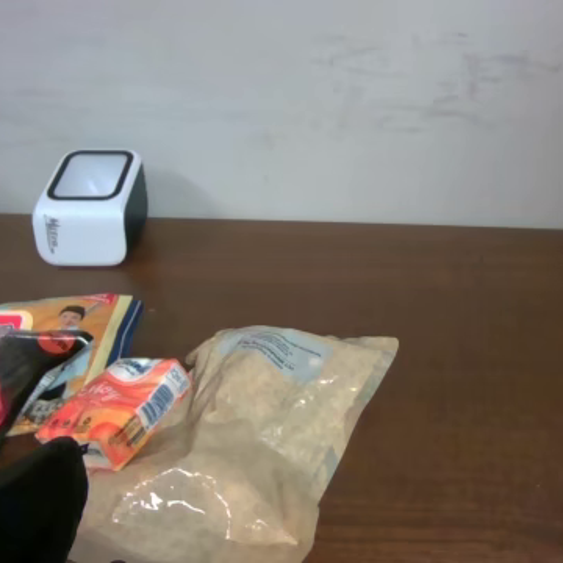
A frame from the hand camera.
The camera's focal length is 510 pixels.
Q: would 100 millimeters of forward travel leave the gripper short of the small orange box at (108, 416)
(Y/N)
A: Y.
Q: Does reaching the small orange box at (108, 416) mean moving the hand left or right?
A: Left, that's it.
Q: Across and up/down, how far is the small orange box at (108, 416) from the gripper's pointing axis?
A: The gripper should go 121 millimeters left and 111 millimeters down.
